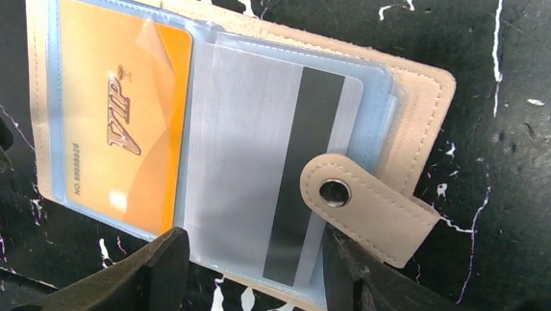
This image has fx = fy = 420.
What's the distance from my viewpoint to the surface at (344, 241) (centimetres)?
12.4
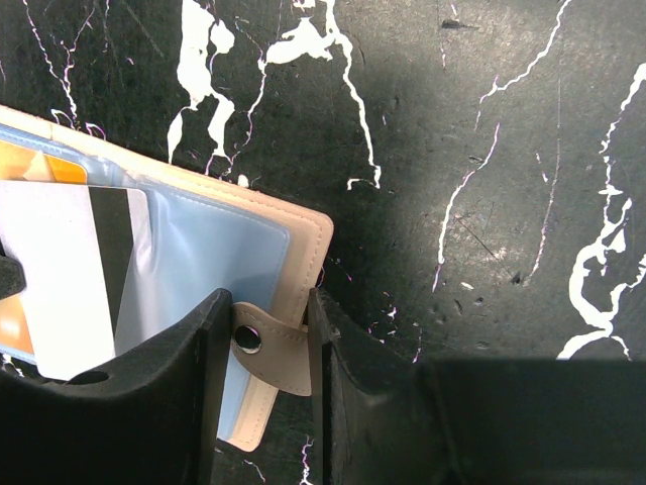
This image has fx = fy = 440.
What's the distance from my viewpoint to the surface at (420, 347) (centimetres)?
15.4
